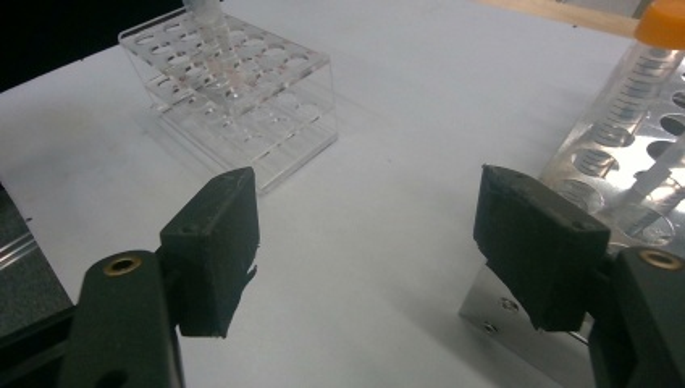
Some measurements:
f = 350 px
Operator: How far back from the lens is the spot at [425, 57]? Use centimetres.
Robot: 35.5 cm.
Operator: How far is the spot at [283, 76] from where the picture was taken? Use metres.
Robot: 0.219 m.
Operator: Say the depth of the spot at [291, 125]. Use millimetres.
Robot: 253 mm.
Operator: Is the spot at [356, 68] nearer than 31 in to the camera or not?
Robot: Yes.
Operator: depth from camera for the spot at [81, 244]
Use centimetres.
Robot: 23.6 cm.
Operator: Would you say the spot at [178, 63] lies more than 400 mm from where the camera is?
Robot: No.
